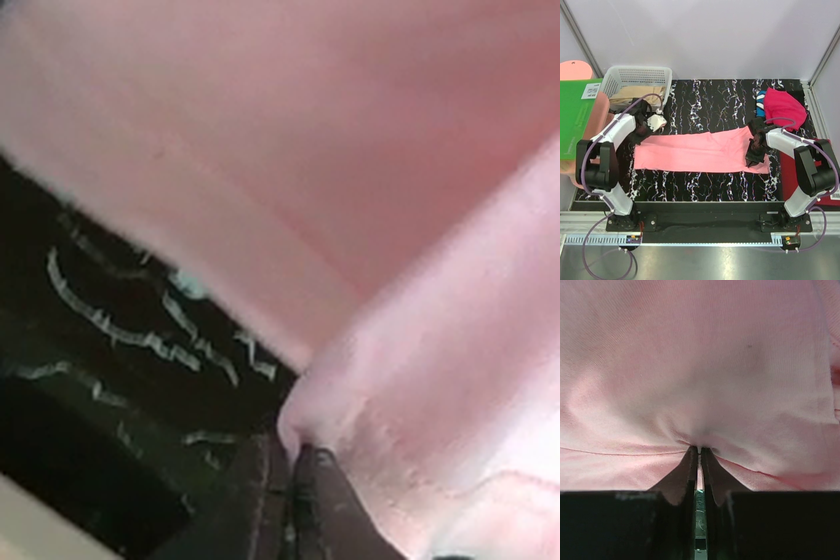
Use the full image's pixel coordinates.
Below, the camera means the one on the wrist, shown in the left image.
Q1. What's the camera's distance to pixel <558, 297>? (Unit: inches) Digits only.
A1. 5.3

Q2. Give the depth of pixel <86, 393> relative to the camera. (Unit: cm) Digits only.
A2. 24.4

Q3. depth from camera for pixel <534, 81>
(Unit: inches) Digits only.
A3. 6.4

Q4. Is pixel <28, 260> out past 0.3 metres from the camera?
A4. no

